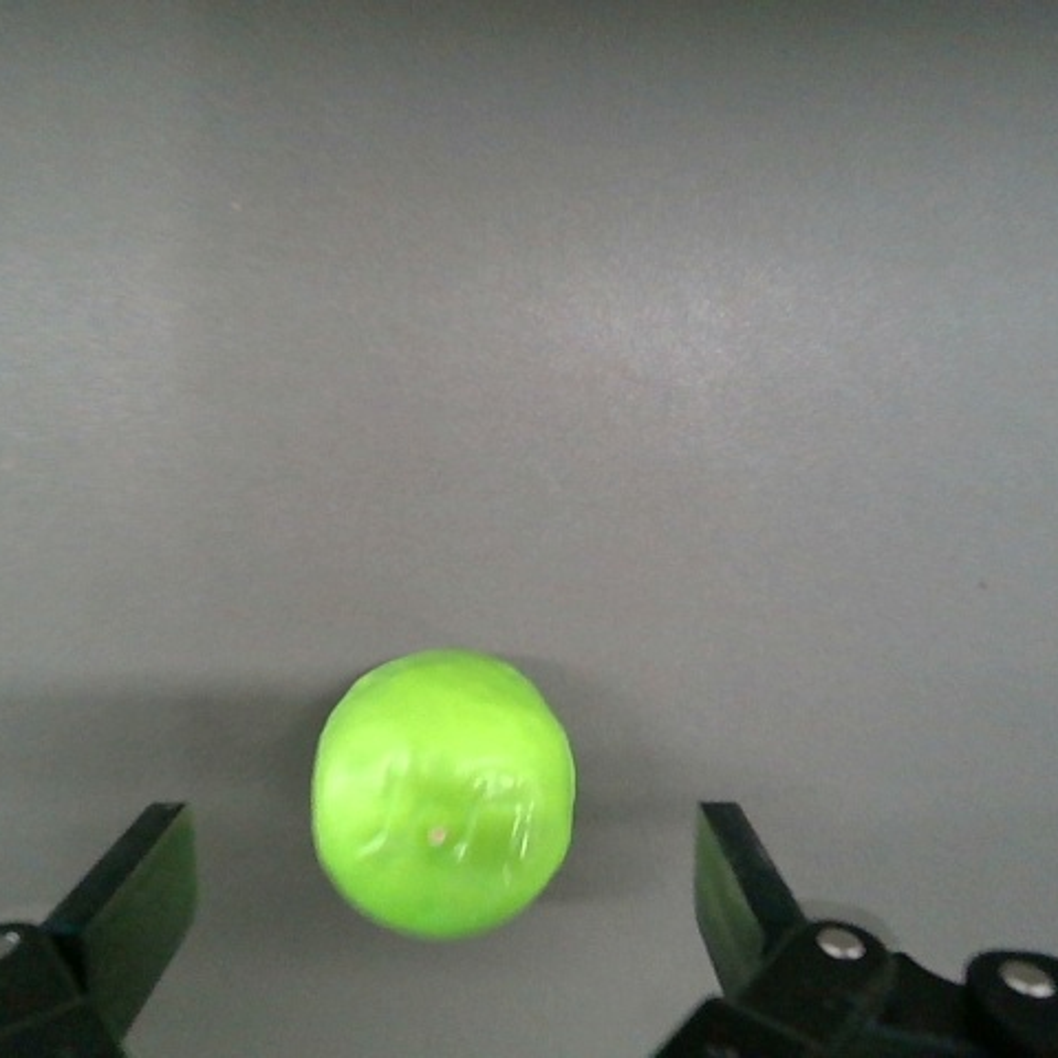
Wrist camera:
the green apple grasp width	66 mm
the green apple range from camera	205 mm
